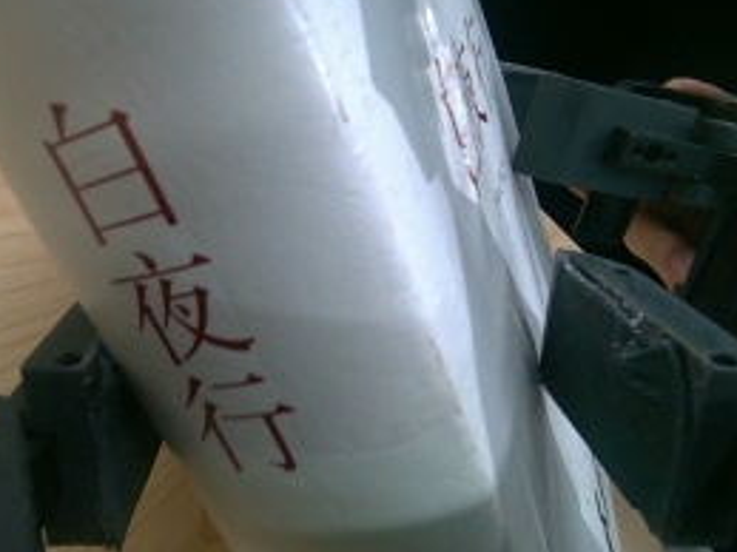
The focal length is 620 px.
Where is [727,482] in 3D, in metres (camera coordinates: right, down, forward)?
(0.039, 0.023, 0.073)

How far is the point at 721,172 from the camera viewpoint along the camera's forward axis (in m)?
0.156

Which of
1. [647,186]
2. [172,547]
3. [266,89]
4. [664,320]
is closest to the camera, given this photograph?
[266,89]

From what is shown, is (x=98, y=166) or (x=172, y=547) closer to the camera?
(x=98, y=166)

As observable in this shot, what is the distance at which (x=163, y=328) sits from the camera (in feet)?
0.216

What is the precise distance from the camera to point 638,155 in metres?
0.153

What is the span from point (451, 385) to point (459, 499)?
0.55 inches

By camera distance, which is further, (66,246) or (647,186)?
(647,186)

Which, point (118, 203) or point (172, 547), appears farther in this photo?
point (172, 547)

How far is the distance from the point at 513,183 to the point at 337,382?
86mm

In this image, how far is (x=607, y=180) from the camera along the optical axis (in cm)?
15.7

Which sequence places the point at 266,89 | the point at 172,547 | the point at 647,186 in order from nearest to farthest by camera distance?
the point at 266,89, the point at 172,547, the point at 647,186

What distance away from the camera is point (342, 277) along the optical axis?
0.061 m

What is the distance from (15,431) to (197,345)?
2.0 centimetres

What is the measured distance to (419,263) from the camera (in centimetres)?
6.4

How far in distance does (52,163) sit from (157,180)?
0.012 m

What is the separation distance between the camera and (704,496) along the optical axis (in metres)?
0.075

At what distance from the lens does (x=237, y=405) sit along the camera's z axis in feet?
0.224

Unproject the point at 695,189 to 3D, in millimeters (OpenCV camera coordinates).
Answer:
(79, -21, 160)

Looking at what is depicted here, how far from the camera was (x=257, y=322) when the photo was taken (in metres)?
0.063

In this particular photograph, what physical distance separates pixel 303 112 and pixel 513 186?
84 millimetres

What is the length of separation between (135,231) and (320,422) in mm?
28

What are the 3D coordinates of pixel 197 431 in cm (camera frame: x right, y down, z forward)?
(-2.0, 1.8, 7.2)
